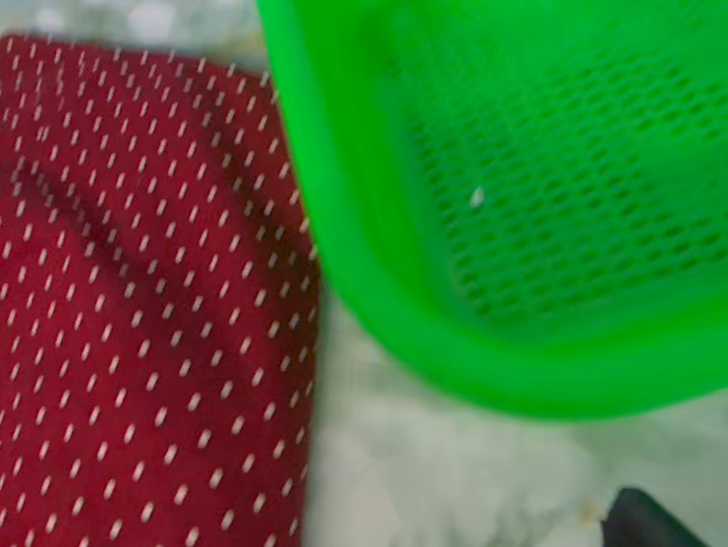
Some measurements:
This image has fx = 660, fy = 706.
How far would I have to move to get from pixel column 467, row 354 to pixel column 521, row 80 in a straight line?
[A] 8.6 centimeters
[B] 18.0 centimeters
B
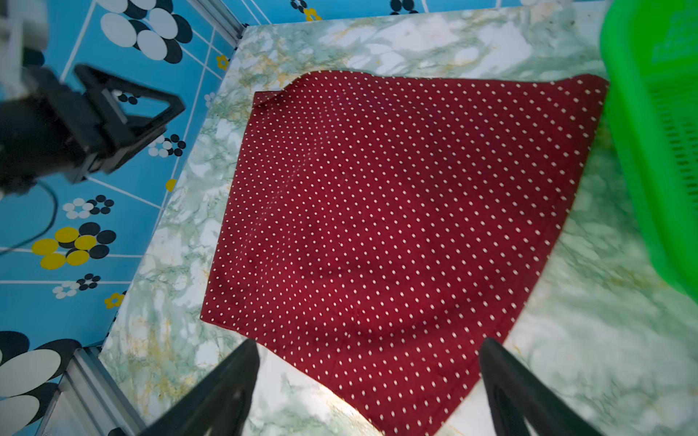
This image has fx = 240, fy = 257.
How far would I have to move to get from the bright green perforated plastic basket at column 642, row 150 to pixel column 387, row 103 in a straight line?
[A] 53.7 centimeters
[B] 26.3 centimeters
B
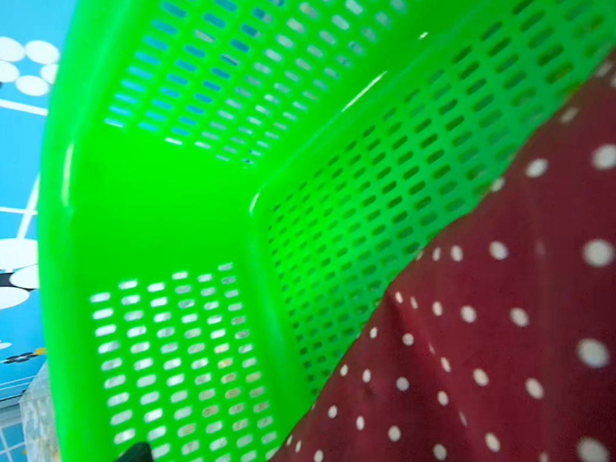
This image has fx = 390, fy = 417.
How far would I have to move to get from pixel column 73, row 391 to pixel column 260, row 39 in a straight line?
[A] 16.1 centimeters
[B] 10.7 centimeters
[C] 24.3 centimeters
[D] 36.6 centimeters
A
